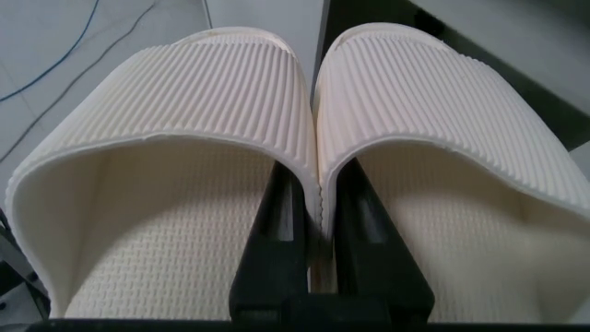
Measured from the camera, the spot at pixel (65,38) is 111.5 centimetres away.
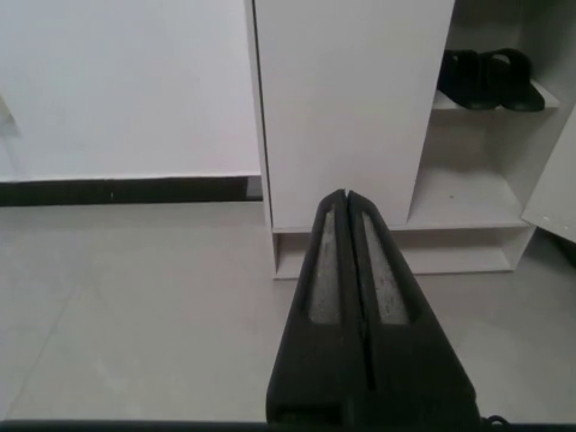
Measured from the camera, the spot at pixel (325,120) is 60.5 centimetres away.
